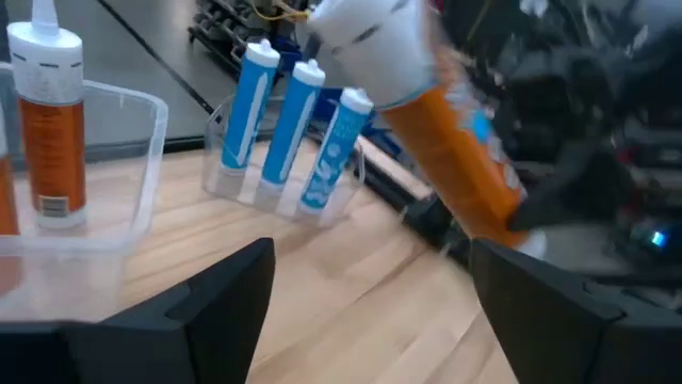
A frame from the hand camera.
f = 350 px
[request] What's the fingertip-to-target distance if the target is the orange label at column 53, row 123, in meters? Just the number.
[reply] 0.372
